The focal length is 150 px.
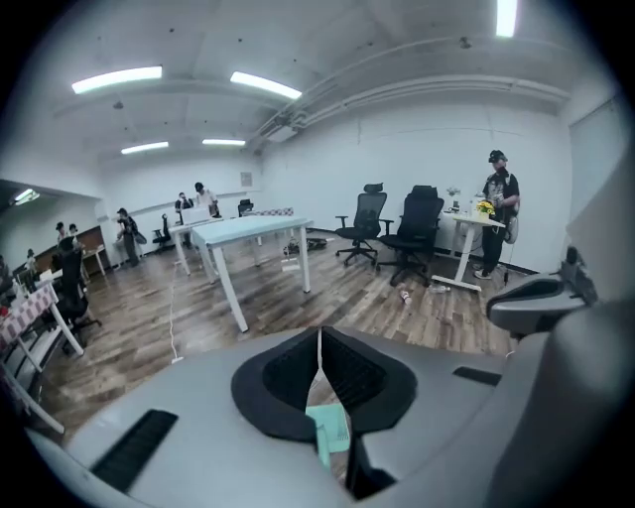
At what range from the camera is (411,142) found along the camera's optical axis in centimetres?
203.1

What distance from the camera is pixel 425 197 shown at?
162.4cm

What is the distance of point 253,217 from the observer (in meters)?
1.65

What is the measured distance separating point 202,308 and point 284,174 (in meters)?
4.47

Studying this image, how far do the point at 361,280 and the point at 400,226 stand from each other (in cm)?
88.7

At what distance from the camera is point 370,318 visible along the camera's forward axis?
3.631 feet

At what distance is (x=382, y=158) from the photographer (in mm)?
2481

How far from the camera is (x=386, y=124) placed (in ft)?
7.15

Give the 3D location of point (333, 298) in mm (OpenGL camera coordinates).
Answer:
(147, -426, -1397)

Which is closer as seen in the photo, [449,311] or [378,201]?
[449,311]

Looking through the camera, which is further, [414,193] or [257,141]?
[257,141]

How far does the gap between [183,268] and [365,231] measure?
3.20 meters

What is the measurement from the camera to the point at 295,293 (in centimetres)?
150.3

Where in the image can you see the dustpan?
[330,428]

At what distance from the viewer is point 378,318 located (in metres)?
1.09

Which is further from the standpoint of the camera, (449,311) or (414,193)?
(414,193)

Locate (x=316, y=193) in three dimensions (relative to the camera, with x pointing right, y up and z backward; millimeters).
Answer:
(-68, 1612, -3859)

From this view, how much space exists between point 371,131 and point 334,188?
4.886 feet
